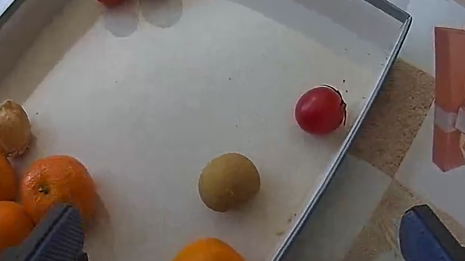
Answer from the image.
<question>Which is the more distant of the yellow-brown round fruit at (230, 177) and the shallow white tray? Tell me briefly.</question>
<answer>The shallow white tray sits farther back.</answer>
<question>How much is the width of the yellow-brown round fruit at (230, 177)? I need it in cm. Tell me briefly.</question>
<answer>Looks like 2.8cm.</answer>
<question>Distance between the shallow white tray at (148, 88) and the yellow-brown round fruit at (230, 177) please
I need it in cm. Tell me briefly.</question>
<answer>The distance is about 7.5cm.</answer>
